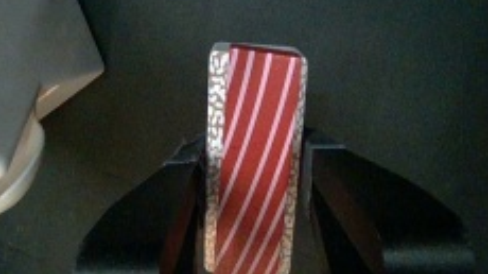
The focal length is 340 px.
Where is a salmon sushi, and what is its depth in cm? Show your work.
Pixel: (257, 207)
Edge pixels: (209, 174), (298, 179)
Apparent size = sqrt((298 - 209)**2 + (179 - 174)**2) = 89 px
True size ~ 3.3 cm
Depth = focal length * true size / apparent size = 340 * 3.3 / 89 = 12.6 cm
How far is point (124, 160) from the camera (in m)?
0.21
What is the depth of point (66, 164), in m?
0.22
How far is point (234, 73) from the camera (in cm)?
11.4
